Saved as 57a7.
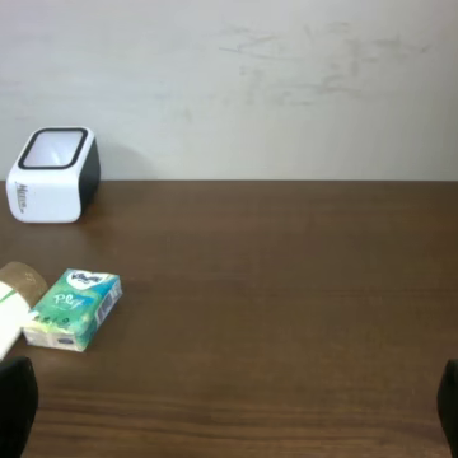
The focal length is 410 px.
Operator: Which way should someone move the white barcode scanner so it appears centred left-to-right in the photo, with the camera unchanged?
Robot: right
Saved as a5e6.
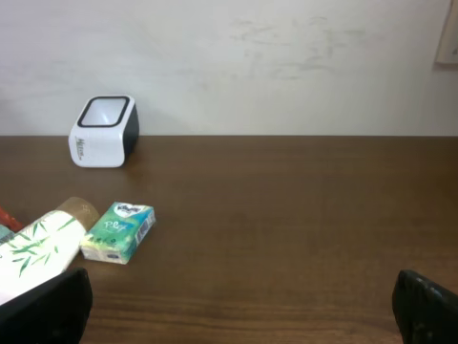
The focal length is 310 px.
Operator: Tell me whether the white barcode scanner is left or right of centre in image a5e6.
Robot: left
